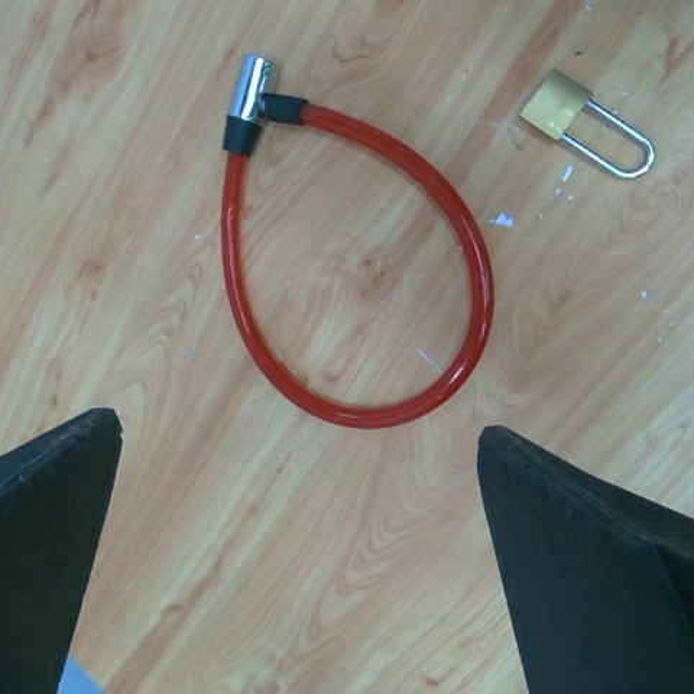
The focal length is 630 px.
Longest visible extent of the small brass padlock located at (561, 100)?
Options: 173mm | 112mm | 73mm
73mm
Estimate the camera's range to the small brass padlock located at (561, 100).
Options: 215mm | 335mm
335mm
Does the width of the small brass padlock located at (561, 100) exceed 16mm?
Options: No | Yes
Yes
